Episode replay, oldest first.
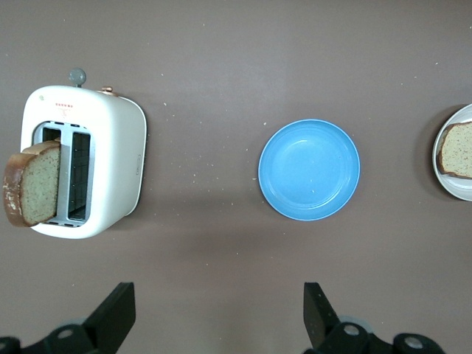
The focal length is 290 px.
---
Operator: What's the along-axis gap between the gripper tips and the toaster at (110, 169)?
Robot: Approx. 0.255m
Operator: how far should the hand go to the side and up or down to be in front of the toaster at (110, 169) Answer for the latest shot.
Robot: Left by 0.176m, up by 0.055m
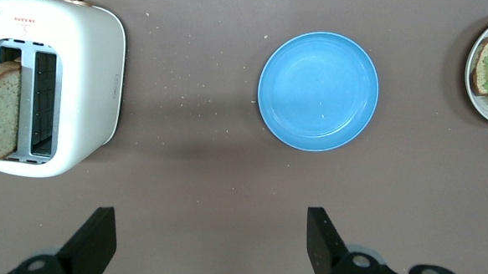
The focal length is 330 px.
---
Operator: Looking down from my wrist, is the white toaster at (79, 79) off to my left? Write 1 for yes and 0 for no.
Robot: 1
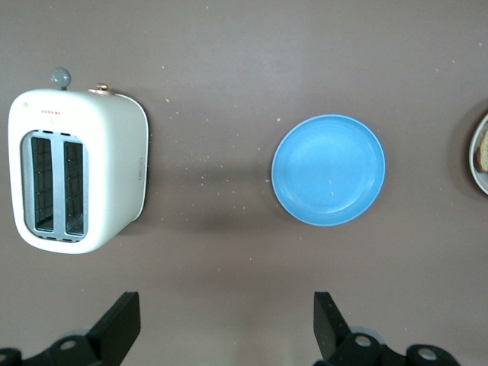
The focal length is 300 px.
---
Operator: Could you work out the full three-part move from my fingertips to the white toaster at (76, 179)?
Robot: Left by 0.230m, up by 0.050m, forward by 0.253m
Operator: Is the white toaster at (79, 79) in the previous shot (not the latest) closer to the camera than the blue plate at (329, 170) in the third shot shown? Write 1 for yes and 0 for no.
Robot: 1
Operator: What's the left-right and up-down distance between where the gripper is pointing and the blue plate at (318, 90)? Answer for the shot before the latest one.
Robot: Right by 0.153m, up by 0.030m
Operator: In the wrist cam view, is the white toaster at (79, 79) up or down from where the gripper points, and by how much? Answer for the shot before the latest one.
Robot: Up by 0.056m
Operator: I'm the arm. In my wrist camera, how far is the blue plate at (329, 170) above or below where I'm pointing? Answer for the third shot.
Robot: Up by 0.058m
